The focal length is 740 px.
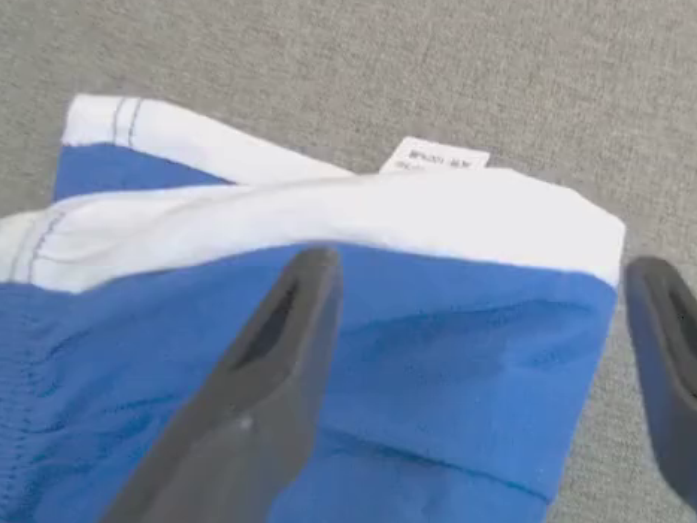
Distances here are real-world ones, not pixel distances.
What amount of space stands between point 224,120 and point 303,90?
2.5 centimetres

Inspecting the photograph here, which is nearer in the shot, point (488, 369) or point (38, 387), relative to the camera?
point (488, 369)

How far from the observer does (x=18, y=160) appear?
230mm

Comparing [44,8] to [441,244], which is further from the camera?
[44,8]

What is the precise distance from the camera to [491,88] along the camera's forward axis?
0.219 m

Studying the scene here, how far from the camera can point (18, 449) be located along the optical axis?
177 millimetres

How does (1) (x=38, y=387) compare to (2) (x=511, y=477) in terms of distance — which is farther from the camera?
(1) (x=38, y=387)

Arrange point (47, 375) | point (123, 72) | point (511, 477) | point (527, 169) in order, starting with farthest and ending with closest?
1. point (123, 72)
2. point (527, 169)
3. point (47, 375)
4. point (511, 477)

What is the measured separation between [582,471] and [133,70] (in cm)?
17.5

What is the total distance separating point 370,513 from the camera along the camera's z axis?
0.153 m

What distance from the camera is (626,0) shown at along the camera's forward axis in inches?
8.80

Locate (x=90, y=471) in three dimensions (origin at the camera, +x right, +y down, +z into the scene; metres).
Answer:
(-0.055, 0.046, 0.174)

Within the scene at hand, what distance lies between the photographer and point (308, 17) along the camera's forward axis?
0.764ft

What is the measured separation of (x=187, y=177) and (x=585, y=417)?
0.123 metres

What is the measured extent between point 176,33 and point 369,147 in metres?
0.073

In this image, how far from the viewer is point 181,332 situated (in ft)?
0.568

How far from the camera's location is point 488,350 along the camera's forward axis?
15.7 cm

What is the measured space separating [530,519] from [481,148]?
0.104 m

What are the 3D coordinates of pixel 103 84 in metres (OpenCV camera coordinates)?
(-0.073, -0.054, 0.233)

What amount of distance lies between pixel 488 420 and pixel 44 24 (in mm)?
187

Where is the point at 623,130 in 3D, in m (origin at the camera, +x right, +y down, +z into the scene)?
(0.082, -0.039, 0.210)

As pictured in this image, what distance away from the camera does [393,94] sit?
0.222 meters

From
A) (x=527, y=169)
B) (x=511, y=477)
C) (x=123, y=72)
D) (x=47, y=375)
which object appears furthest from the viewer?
(x=123, y=72)
